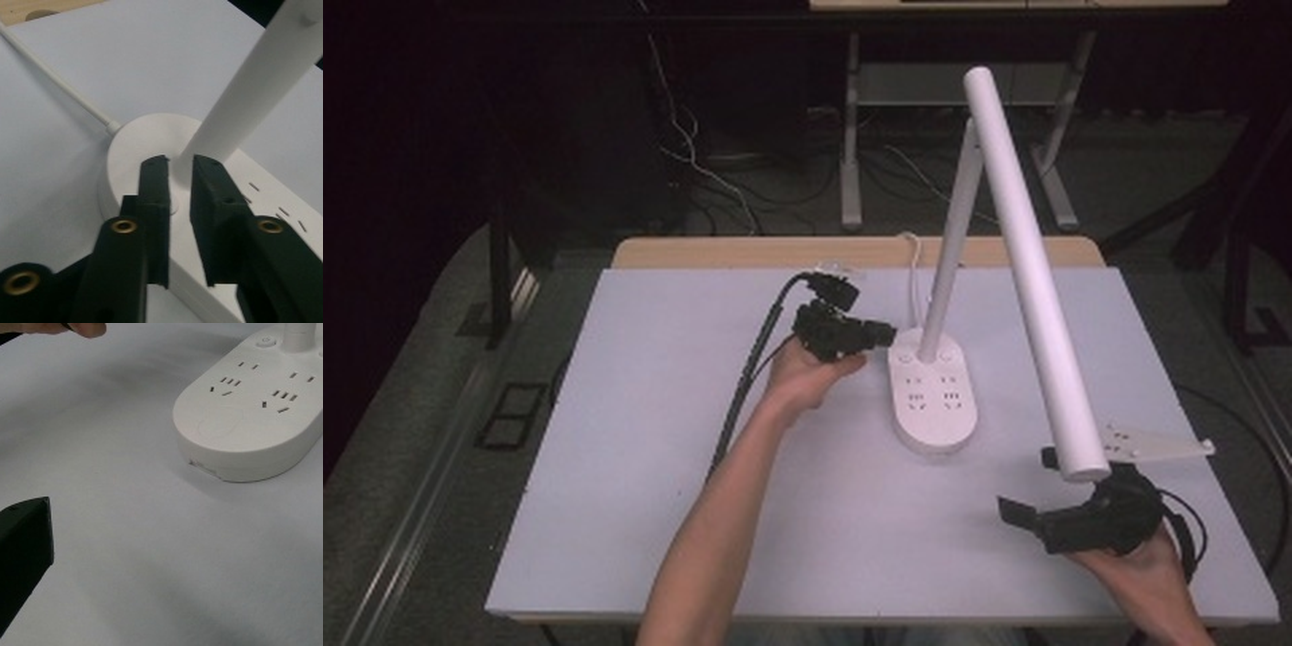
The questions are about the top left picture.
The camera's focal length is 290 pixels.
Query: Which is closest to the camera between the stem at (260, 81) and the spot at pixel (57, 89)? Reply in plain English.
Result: Of the stem at (260, 81) and the spot at pixel (57, 89), the lower depth value goes to the stem at (260, 81).
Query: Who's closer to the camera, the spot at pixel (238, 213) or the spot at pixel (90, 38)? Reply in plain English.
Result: Weighing the spot at pixel (238, 213) against the spot at pixel (90, 38) for camera distance, the nearer is the spot at pixel (238, 213).
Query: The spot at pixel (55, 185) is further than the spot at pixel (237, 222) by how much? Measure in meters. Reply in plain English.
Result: Along the depth axis, the spot at pixel (55, 185) lies beyond the spot at pixel (237, 222) by 0.101 m.
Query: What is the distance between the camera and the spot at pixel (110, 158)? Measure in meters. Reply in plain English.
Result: The estimated depth of the spot at pixel (110, 158) from the camera is 0.167 m.
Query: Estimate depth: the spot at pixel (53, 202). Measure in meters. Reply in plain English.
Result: The camera is separated from the spot at pixel (53, 202) by 0.172 m.
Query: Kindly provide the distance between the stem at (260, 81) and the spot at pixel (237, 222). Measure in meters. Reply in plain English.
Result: A string stretched from the stem at (260, 81) to the spot at pixel (237, 222) would measure 0.063 m.
